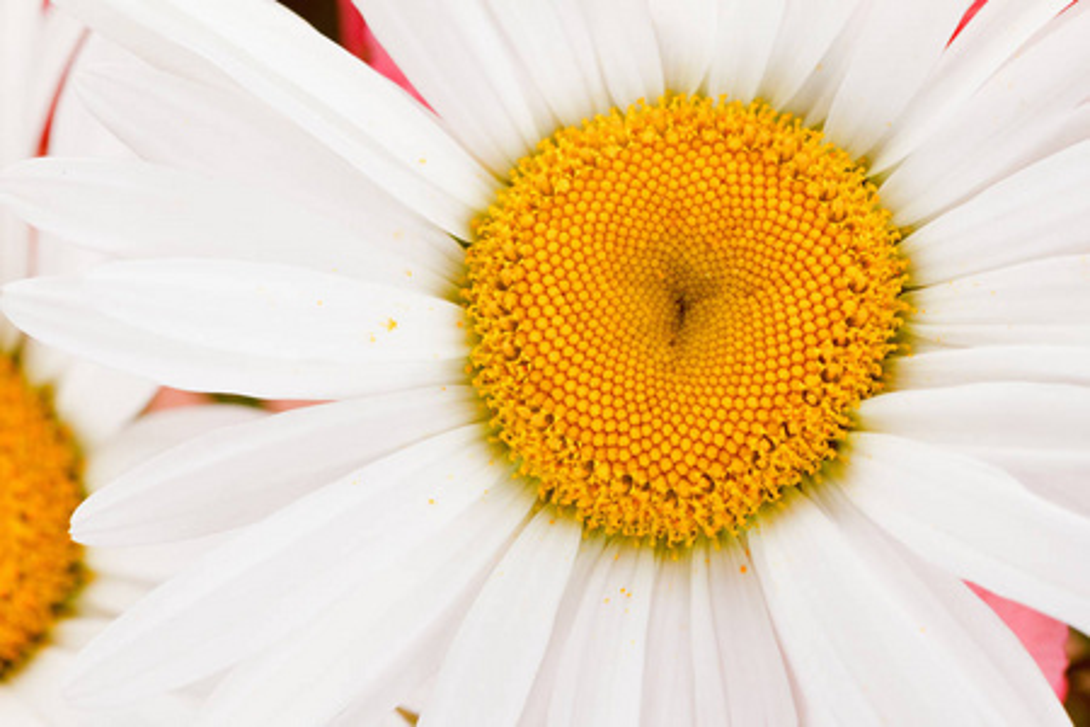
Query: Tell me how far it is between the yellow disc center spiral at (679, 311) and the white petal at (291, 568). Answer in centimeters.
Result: 2.7
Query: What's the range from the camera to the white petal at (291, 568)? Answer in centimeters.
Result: 11.3
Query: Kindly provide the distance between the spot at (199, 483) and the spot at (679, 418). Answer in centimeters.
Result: 2.7
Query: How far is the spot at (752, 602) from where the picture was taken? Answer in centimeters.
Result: 11.9
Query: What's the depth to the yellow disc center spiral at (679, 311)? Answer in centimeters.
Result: 12.2
